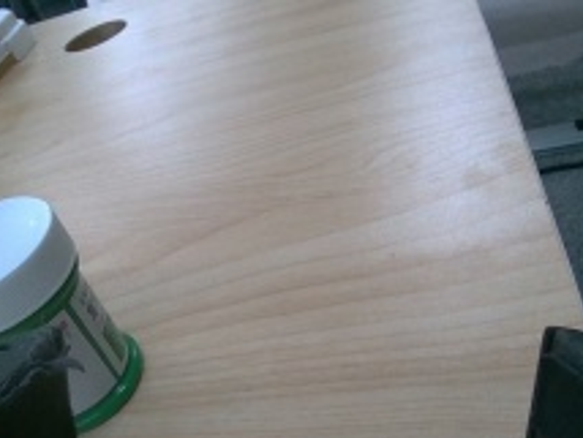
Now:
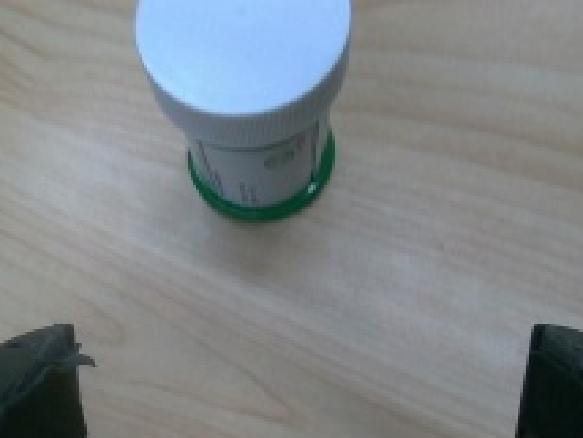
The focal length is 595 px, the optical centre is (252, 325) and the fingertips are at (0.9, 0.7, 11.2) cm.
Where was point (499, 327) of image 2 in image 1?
[324, 428]
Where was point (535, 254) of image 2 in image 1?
[333, 359]
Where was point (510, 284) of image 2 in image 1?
[320, 389]
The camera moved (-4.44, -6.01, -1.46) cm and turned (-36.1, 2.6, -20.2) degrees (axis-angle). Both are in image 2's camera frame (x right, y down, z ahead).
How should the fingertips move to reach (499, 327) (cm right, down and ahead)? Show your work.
Match in image 1: (324, 428)
Lens distortion: small
With the camera's turn undone = (324, 428) rotated by (36.1, -2.6, 20.2) degrees = (329, 57)
Disparity in y = 57 − 327 = -270 px
Pixels from centre = 57 − 325 = -268 px
Depth = (focal length × move down − pixels from centre × move ahead) / disparity = (595 × (-6.01) − (-268) × (-1.46)) / (-270) = (-3575.95 − 391.28) / (-270) = -3967.23 / (-270) = 14.7 cm
Right of the camera = (x − centre x) × depth / focal length = (499 − 252) × 14.7 / 595 = 6.1 cm
Down from the camera = (y − centre y) × depth / focal length = (327 − 325) × 14.7 / 595 = 0.0 cm
Offset = (right, down, depth) − fingertips = (6.1, 0.0, 14.7) − (0.9, 0.7, 11.2) = (5.2, -0.7, 3.5) cm
Between the fingers? no
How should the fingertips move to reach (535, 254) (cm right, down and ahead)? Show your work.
Match in image 1: (333, 359)
Lens distortion: small
With the camera's turn undone = (333, 359) rotated by (36.1, -2.6, 20.2) degrees = (372, -20)
Disparity in y = -20 − 254 = -274 px
Pixels from centre = -20 − 325 = -345 px
Depth = (focal length × move down − pixels from centre × move ahead) / disparity = (595 × (-6.01) − (-345) × (-1.46)) / (-274) = (-3575.95 − 503.7) / (-274) = -4079.65 / (-274) = 14.9 cm
Right of the camera = (x − centre x) × depth / focal length = (535 − 252) × 14.9 / 595 = 7.1 cm
Down from the camera = (y − centre y) × depth / focal length = (254 − 325) × 14.9 / 595 = -1.8 cm
Offset = (right, down, depth) − fingertips = (7.1, -1.8, 14.9) − (0.9, 0.7, 11.2) = (6.2, -2.5, 3.7) cm
Between the fingers? no
